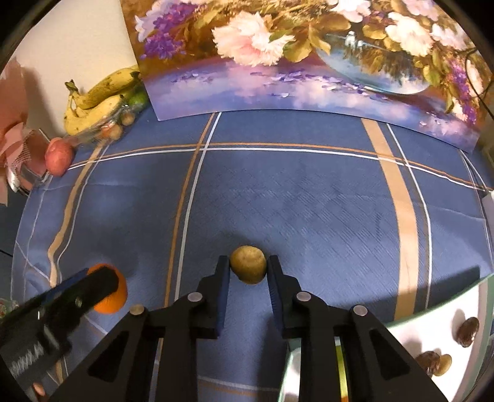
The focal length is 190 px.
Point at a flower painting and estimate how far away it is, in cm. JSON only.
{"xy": [309, 57], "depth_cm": 14.9}
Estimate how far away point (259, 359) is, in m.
0.113
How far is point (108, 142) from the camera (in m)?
0.250
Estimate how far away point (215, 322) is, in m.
0.067
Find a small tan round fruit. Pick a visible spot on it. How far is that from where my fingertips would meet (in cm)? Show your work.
Where the fingertips would meet: at (247, 264), depth: about 12.9 cm
Small tan round fruit: at (247, 260), depth: about 11.2 cm
Ahead = object depth - fingertip depth = 11.2 - 12.9 = -1.7 cm
Right of the fingertips: about 0.0 cm
Down from the fingertips: about -0.8 cm
Straight-line distance = sqrt(ahead^2 + right^2 + down^2) = sqrt((-1.7)^2 + 0.0^2 + (-0.8)^2) = 1.9 cm
